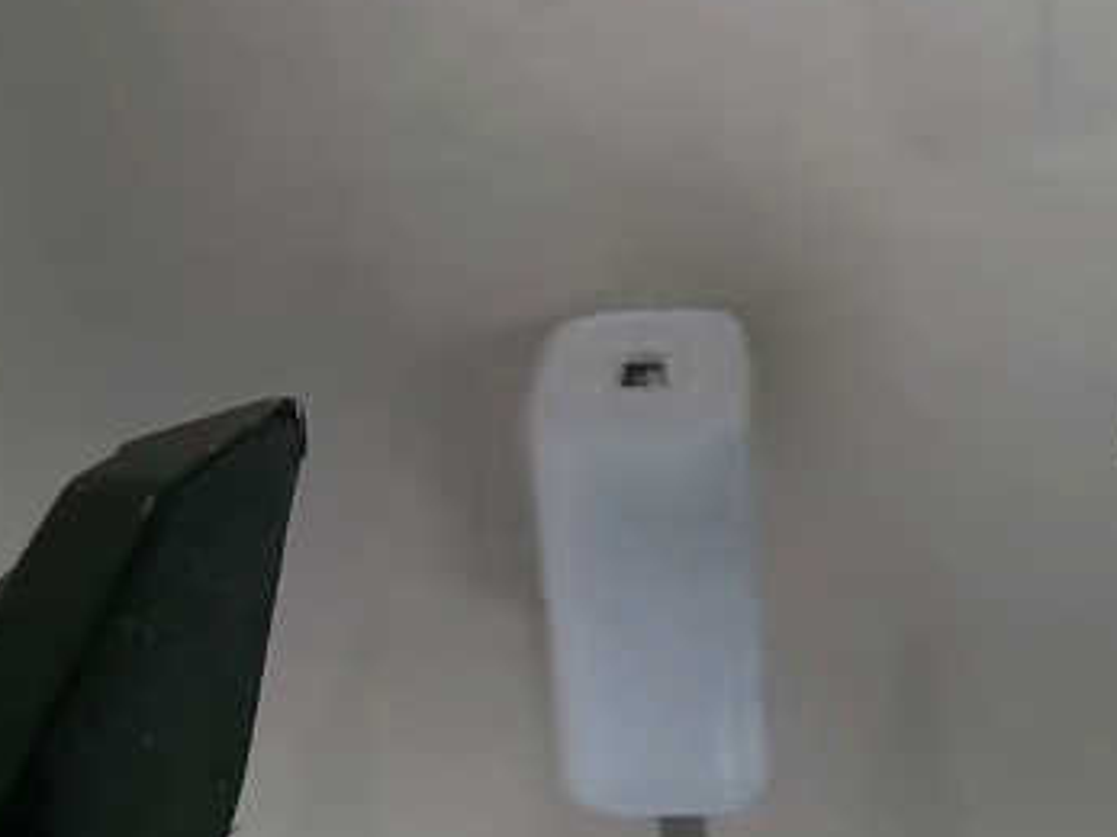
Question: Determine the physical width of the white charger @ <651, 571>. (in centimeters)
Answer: Something like 2.3 centimeters.

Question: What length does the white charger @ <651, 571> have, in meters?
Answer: It measures roughly 0.056 meters.

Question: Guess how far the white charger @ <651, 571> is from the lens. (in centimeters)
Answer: Around 13.2 centimeters.

